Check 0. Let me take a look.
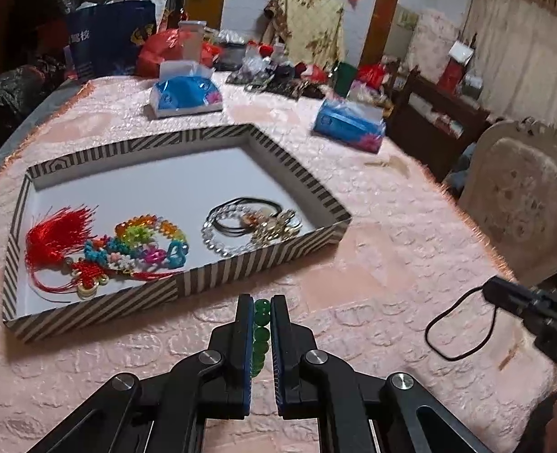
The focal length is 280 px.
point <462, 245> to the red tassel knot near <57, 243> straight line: 52.1 centimeters
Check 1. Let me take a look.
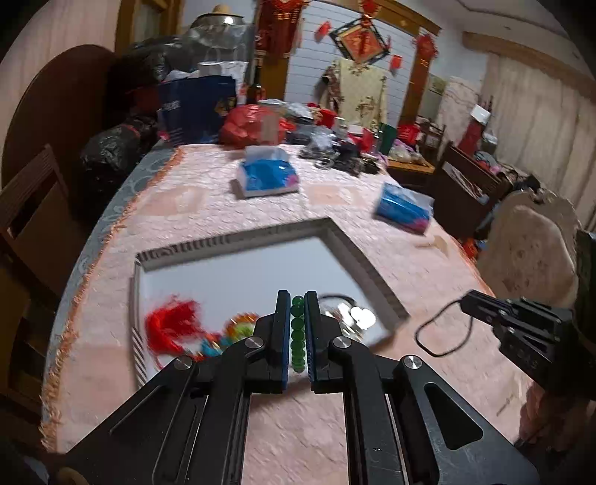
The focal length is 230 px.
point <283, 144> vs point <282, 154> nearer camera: point <282, 154>
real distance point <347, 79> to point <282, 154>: 260.3 centimeters
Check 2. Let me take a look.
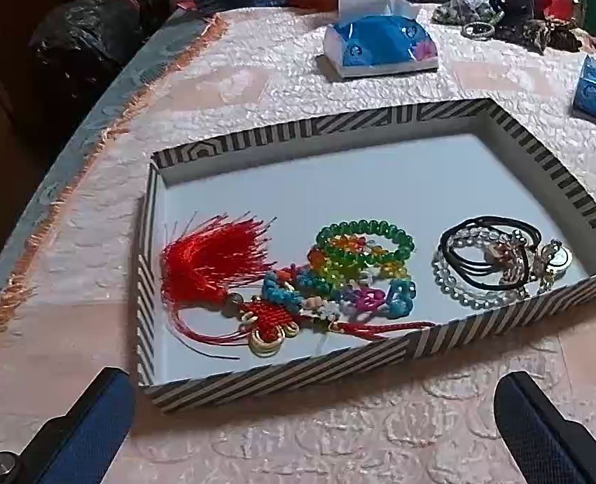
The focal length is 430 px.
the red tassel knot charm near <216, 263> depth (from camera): 30.9 centimeters
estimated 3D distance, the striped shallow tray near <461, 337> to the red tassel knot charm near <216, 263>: 17.6 centimeters
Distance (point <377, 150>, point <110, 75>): 62.2 centimeters
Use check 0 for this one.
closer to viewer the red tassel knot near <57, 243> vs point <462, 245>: the red tassel knot near <57, 243>
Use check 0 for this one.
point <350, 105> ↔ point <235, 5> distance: 256.4 centimeters
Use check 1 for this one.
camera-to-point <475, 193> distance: 72.3 centimeters
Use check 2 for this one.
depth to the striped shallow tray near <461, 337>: 23.3 centimeters
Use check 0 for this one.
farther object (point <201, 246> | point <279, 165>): point <279, 165>
